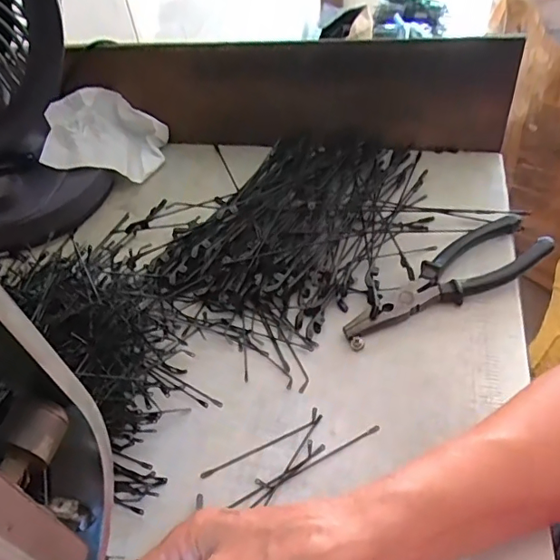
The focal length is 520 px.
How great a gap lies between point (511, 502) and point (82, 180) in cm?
45.6

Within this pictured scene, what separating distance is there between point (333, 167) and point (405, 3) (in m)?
1.400

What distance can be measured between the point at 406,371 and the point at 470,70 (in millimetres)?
326

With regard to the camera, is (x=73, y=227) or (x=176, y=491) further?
(x=73, y=227)

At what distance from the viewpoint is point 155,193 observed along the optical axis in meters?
0.546

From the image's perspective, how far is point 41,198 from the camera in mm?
493

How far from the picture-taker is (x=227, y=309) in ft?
1.368

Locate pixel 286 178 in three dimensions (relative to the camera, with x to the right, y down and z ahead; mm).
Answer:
(6, -97, 489)

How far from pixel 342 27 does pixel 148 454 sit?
3.393 feet

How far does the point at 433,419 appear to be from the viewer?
0.344m

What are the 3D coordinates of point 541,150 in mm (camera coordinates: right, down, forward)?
(552, -273, 1091)

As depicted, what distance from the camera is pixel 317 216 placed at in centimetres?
47.0

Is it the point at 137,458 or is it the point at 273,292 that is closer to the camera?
the point at 137,458

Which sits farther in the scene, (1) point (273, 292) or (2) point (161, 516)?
(1) point (273, 292)

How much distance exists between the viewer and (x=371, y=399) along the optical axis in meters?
0.359

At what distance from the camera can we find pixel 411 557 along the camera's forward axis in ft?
0.736

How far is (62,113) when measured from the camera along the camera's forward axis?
1.802 feet

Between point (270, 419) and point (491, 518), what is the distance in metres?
0.152

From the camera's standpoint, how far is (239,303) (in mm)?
415

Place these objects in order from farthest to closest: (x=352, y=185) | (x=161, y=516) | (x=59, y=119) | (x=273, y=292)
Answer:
(x=59, y=119), (x=352, y=185), (x=273, y=292), (x=161, y=516)

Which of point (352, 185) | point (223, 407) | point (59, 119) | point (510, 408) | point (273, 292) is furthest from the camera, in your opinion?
point (59, 119)

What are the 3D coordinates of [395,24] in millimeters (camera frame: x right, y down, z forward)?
(366, -811, 1636)
